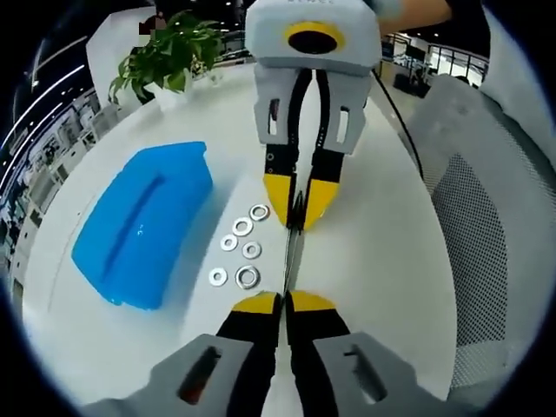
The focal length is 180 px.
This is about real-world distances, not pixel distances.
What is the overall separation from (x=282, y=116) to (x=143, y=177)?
203mm

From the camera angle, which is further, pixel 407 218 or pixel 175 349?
pixel 407 218

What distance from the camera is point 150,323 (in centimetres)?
10.3

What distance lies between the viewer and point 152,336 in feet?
0.314

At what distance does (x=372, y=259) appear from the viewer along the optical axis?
0.132m

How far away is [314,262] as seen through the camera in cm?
13.6

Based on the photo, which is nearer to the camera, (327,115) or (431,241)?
(327,115)

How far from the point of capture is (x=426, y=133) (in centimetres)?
21.0

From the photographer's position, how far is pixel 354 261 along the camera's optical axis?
13.3cm

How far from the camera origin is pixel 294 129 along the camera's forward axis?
12.5cm

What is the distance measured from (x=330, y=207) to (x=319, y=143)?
68 millimetres

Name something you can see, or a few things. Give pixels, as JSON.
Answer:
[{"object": "potted plant", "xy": [166, 56]}]

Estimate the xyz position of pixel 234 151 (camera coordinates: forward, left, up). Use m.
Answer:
(0.241, 0.065, 0.080)

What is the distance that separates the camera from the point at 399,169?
0.198m

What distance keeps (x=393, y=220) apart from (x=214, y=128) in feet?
1.051

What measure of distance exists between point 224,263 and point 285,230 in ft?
0.191

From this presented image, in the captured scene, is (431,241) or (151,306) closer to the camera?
(151,306)

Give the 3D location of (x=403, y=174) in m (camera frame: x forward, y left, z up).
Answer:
(0.193, -0.154, 0.045)
